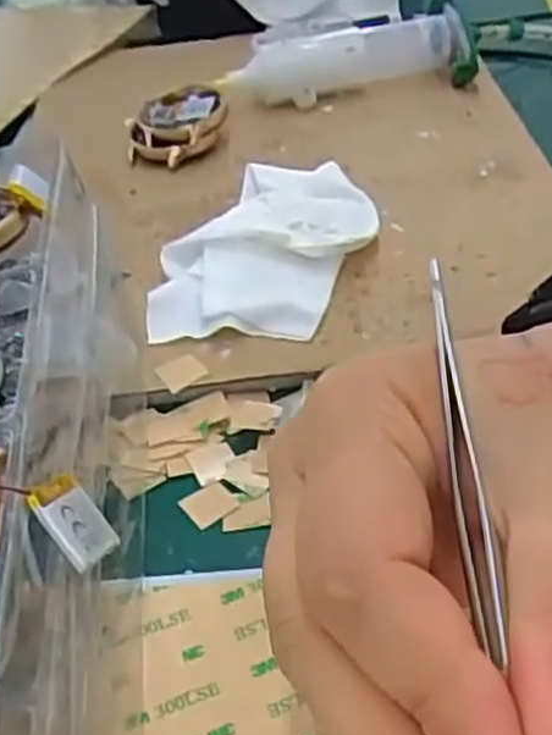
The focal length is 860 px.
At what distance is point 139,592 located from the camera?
250 millimetres

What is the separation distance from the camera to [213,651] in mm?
232

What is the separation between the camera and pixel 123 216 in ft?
1.32

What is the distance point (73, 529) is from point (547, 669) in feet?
0.39

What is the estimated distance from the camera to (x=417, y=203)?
388 mm

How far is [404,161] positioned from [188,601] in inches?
9.90

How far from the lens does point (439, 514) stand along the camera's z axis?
0.517ft

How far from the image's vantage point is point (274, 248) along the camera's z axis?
35.1cm

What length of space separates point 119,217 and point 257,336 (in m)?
0.11

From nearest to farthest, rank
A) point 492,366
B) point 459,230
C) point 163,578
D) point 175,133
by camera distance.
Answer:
point 492,366, point 163,578, point 459,230, point 175,133

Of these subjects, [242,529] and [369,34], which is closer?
[242,529]

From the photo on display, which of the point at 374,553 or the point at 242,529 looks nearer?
the point at 374,553

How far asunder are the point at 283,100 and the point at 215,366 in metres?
0.21

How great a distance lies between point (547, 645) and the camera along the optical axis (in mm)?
127

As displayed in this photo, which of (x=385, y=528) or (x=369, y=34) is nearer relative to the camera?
(x=385, y=528)

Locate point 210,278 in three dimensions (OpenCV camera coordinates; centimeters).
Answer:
(-2.5, -3.3, 34.1)

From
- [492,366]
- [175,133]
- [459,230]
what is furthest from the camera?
[175,133]

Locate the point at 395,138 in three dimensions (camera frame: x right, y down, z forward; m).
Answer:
(0.059, -0.112, 0.436)

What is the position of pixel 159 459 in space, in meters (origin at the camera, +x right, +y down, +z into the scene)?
(-0.039, 0.032, 0.292)

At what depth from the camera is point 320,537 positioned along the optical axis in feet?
0.45

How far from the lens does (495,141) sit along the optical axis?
0.43 meters

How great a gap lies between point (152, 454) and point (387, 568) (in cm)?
17.3

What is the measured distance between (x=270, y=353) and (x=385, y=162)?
143 mm
